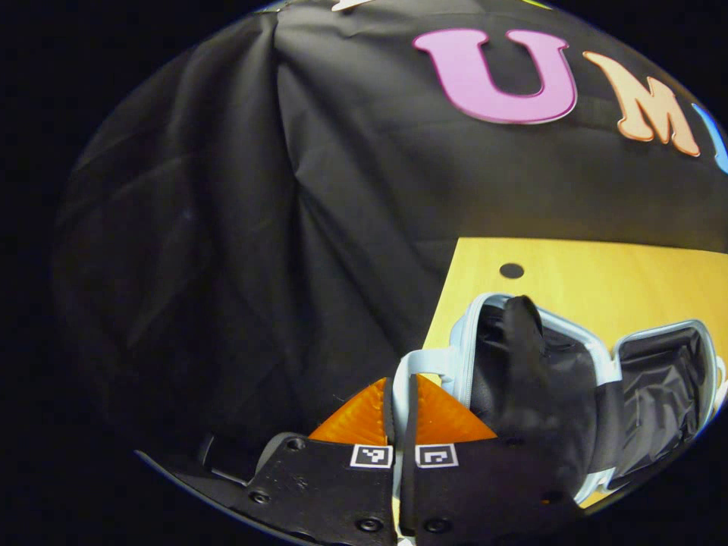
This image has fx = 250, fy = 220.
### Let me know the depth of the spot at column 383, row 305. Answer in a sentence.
The depth of the spot at column 383, row 305 is 72.0 centimeters.

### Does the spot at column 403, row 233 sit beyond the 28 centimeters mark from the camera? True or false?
True.

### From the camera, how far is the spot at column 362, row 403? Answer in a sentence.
The camera sees the spot at column 362, row 403 at a depth of 10.3 centimeters.

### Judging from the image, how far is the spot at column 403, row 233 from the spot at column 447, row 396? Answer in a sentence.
The spot at column 447, row 396 lies at a distance from the spot at column 403, row 233 of about 46.8 centimeters.

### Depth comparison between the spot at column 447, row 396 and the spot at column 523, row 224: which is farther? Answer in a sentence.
Between the spot at column 447, row 396 and the spot at column 523, row 224, the object deeper in the scene is the spot at column 523, row 224.

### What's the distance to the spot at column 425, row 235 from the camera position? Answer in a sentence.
The scene depth at the spot at column 425, row 235 is 51.5 centimeters.

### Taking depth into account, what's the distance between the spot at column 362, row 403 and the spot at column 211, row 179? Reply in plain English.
Straight-line distance, the spot at column 362, row 403 to the spot at column 211, row 179: 56.3 centimeters.

